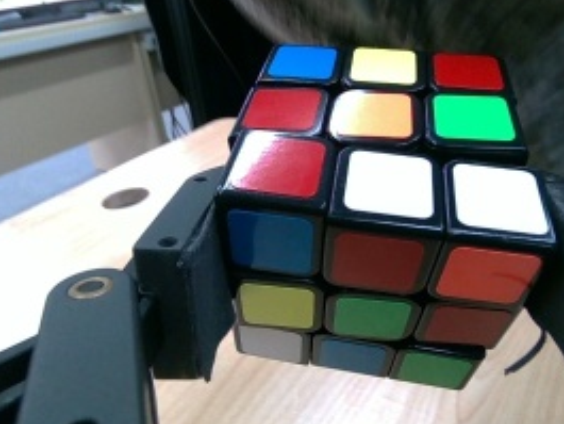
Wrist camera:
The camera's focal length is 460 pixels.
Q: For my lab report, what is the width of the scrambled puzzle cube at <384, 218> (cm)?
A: 6.0
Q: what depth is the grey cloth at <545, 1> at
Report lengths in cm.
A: 12.1
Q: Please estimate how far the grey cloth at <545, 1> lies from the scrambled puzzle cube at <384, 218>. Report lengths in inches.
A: 3.3
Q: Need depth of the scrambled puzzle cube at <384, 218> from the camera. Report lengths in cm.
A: 8.1
